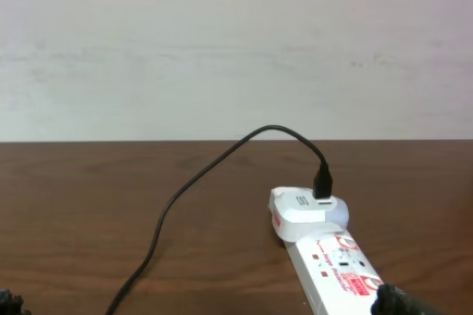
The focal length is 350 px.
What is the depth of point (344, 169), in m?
0.519
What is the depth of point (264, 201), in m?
0.440
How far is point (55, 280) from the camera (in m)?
0.331
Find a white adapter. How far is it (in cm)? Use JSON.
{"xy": [337, 275], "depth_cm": 30.3}
